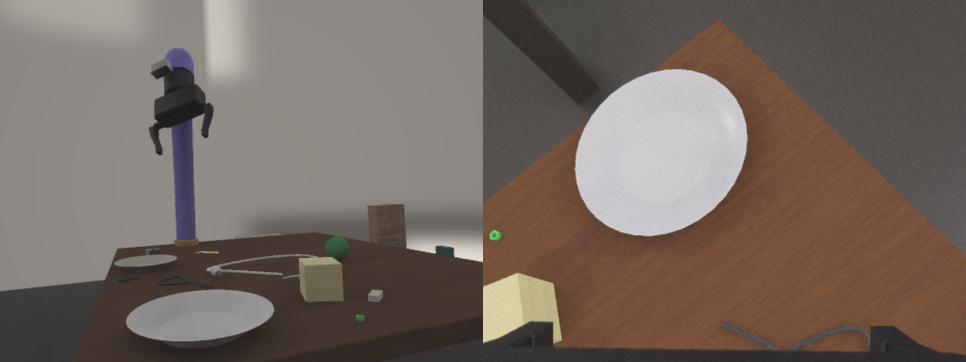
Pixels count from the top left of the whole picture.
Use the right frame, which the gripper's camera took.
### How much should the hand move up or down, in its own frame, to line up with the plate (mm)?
up: 86 mm

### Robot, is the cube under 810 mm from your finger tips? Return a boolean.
true

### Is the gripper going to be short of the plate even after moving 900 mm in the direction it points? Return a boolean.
false

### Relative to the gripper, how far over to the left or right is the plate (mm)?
left: 78 mm

